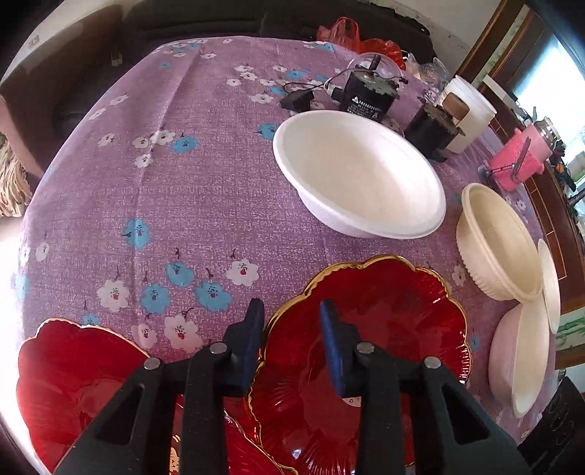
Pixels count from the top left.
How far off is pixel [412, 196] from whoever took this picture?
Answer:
Approximately 0.159 m
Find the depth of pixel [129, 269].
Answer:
Approximately 0.126 m
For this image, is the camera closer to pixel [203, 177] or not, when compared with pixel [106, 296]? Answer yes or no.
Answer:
No
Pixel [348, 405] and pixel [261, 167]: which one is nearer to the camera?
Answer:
Pixel [348, 405]
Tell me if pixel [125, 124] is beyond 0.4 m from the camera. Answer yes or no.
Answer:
No
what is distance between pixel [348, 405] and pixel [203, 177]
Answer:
Approximately 0.202 m
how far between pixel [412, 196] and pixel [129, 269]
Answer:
Approximately 0.219 m
